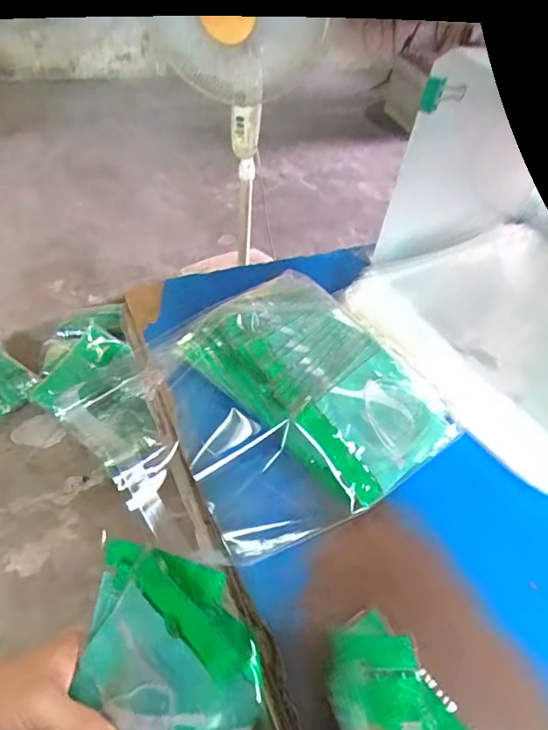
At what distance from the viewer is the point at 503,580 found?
1.321ft

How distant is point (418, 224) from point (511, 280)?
0.640ft

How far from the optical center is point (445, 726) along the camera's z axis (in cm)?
33.3

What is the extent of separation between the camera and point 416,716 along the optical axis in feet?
1.091

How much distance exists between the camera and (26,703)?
32.0 centimetres

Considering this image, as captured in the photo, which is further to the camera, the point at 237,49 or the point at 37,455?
the point at 37,455

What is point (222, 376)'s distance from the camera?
19.53 inches

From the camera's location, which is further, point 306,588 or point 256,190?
point 256,190

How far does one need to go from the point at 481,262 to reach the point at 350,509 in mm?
477

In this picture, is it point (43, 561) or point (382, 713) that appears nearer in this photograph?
point (382, 713)

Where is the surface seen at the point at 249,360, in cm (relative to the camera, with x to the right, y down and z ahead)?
(-2.3, -0.5, 46.3)

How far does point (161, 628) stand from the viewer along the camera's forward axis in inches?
13.56

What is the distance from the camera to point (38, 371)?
138.9cm

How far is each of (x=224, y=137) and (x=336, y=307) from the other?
145.4 cm

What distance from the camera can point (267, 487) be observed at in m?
0.400

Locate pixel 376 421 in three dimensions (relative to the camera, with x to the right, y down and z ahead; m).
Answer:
(0.093, 0.051, 0.445)

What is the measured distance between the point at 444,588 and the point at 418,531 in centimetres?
4.5

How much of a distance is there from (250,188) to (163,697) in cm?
119.7

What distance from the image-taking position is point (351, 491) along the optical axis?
0.412 meters

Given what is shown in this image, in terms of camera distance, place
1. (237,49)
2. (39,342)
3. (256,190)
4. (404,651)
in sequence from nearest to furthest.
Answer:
(404,651) → (237,49) → (256,190) → (39,342)

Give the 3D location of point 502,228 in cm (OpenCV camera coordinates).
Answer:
(31.9, -19.1, 69.2)

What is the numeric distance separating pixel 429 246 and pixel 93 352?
0.968m

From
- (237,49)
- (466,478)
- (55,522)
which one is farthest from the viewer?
(55,522)
